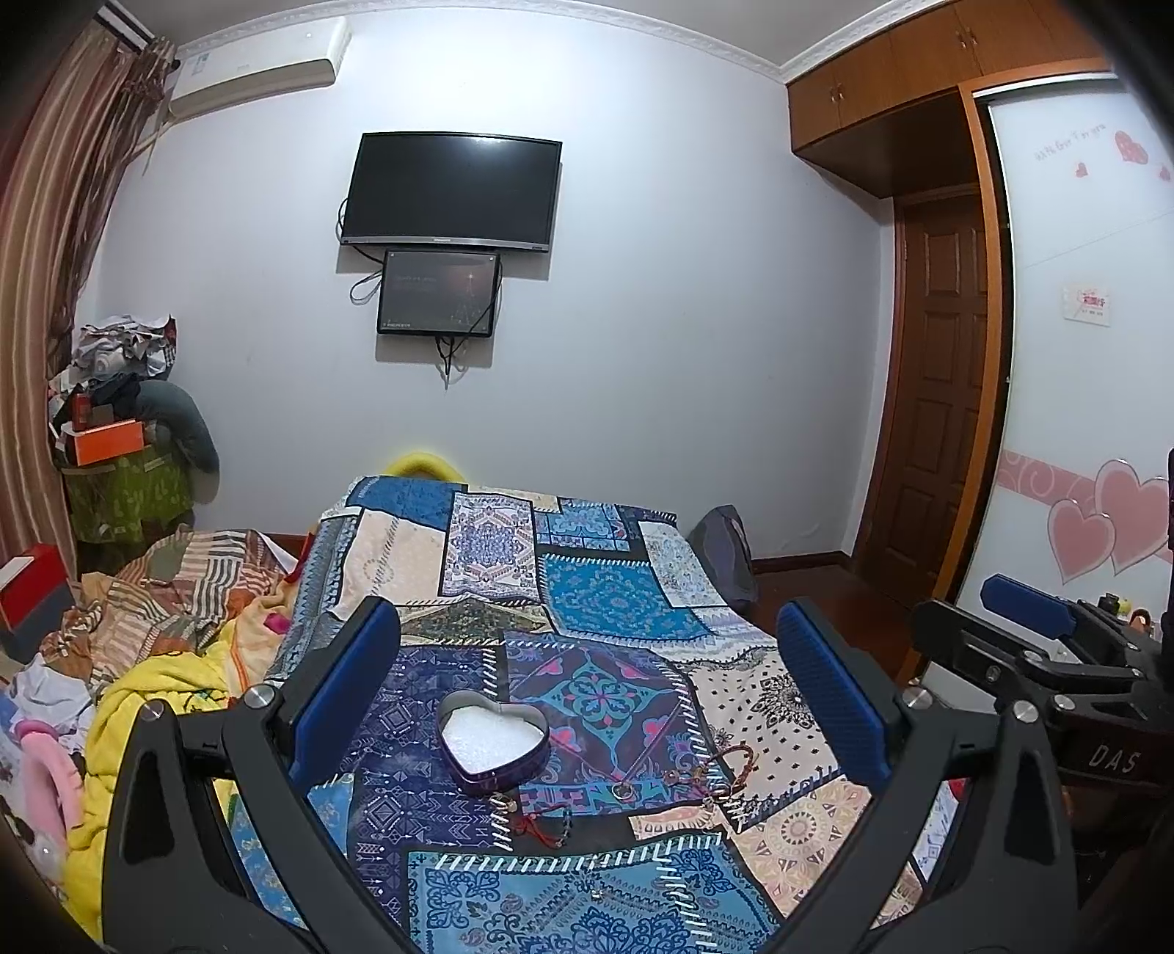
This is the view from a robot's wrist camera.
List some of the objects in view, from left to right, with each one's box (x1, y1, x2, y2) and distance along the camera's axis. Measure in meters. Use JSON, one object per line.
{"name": "black flat-screen television", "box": [341, 132, 561, 251], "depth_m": 1.198}
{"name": "small black monitor", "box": [377, 250, 500, 338], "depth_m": 1.322}
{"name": "heart-shaped box", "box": [437, 690, 550, 795], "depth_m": 0.304}
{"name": "dark gray backpack", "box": [687, 505, 759, 613], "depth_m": 1.695}
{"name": "brown wooden door", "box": [859, 195, 986, 606], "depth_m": 1.671}

